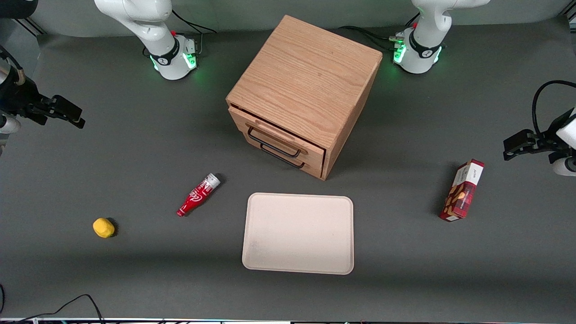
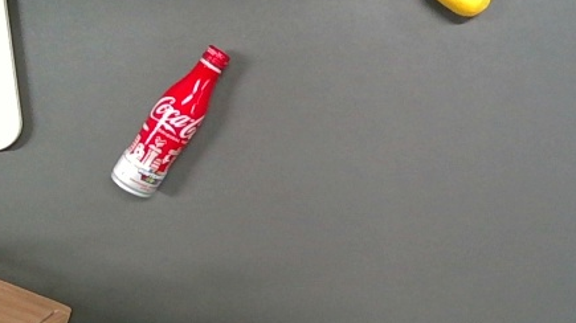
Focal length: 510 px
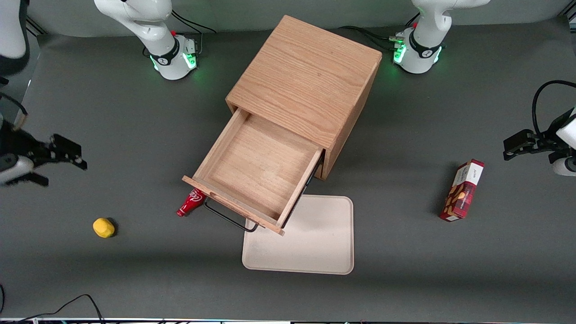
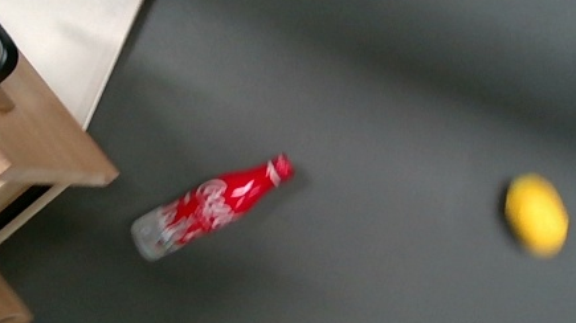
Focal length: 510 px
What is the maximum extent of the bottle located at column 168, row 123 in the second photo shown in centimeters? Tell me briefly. Somewhere around 19.0 cm.
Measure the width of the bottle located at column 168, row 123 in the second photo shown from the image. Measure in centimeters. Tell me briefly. Approximately 5.3 cm.
